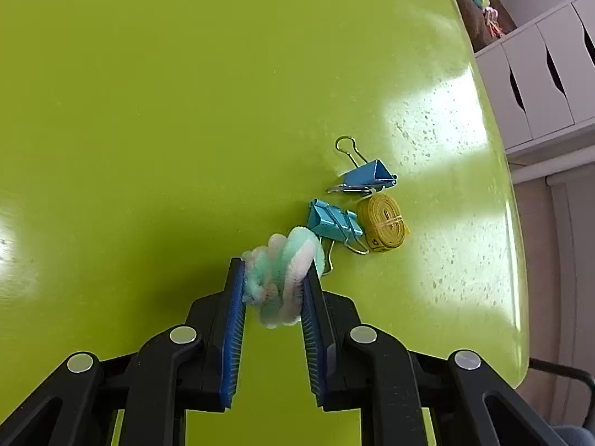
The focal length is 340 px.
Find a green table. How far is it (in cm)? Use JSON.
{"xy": [158, 63], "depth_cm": 14.6}
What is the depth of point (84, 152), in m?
0.124
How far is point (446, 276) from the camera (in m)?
0.193
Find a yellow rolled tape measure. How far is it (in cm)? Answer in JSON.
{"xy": [384, 226], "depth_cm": 16.2}
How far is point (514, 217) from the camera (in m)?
0.255
